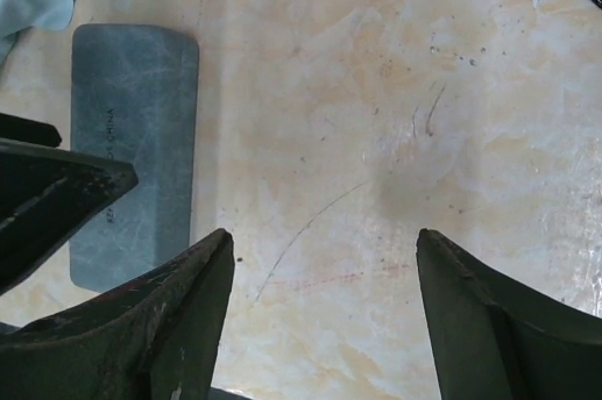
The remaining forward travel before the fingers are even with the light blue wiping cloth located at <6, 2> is 0.194 m.
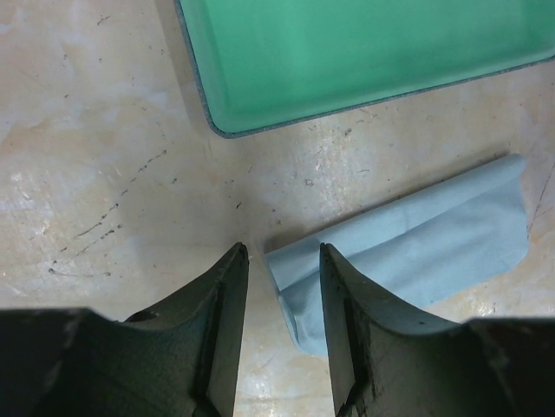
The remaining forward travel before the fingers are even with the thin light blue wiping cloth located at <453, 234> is 0.022 m.
